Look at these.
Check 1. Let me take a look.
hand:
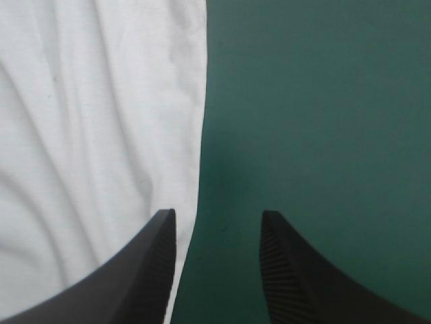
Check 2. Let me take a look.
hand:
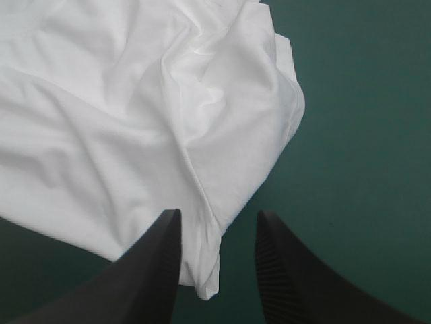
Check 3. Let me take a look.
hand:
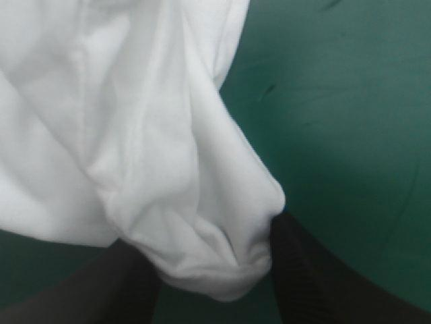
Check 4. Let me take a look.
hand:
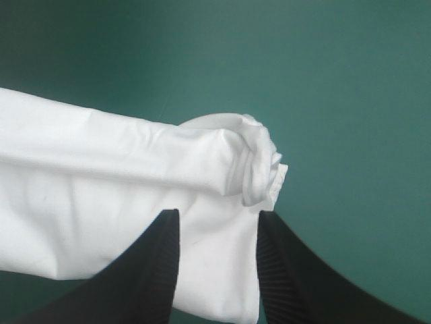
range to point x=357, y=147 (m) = 0.279
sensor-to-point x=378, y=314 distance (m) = 0.062
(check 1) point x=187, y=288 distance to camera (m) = 0.284
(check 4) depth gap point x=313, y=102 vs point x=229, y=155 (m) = 0.040
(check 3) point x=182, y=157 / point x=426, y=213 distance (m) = 0.088
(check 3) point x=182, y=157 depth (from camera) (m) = 0.097
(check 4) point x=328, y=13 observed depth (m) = 0.290
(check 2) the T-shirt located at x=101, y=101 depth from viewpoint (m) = 0.305
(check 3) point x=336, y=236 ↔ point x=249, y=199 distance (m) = 0.042
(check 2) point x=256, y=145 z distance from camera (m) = 0.270
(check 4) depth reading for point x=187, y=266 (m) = 0.249
